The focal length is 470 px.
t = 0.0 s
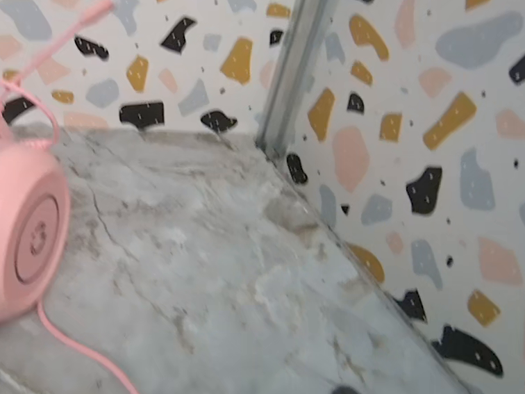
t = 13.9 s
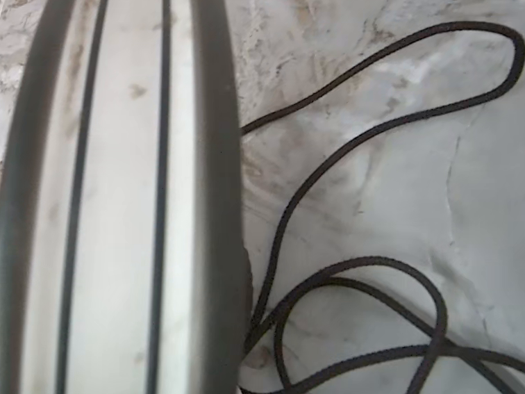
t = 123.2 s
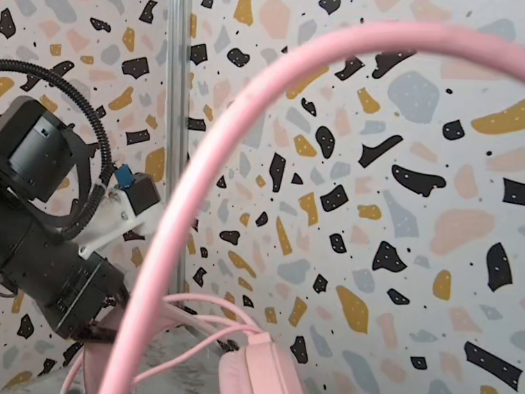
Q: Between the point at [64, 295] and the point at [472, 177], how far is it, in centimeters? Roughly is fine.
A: Best guess: 47 centimeters.
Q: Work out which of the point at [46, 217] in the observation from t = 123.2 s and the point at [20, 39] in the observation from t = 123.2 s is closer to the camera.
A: the point at [46, 217] in the observation from t = 123.2 s
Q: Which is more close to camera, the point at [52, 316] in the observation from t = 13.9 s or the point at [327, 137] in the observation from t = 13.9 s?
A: The point at [52, 316] in the observation from t = 13.9 s, it seems.
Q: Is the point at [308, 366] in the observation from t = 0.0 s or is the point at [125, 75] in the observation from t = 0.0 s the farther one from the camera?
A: The point at [125, 75] in the observation from t = 0.0 s is the more distant one.
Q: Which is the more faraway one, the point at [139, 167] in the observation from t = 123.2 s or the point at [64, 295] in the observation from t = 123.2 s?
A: That would be the point at [139, 167] in the observation from t = 123.2 s.
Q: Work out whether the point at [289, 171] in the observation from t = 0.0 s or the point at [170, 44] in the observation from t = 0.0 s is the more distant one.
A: The point at [289, 171] in the observation from t = 0.0 s, it's more distant.
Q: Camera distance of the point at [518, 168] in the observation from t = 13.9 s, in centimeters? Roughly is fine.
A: I'd estimate 30 centimeters.
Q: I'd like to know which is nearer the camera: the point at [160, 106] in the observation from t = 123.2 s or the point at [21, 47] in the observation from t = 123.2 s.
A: The point at [21, 47] in the observation from t = 123.2 s is closest.
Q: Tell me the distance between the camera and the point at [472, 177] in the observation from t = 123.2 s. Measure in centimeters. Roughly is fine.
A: Approximately 63 centimeters.
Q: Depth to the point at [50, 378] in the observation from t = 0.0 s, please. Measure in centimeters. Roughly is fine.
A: 25 centimeters from the camera.
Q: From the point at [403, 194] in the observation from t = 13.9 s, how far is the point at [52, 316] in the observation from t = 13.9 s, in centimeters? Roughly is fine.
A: Around 26 centimeters, point to point.
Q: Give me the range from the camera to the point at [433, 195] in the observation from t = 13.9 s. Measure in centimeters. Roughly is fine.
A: 29 centimeters.
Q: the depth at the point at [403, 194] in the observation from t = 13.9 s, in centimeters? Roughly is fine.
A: Roughly 30 centimeters.
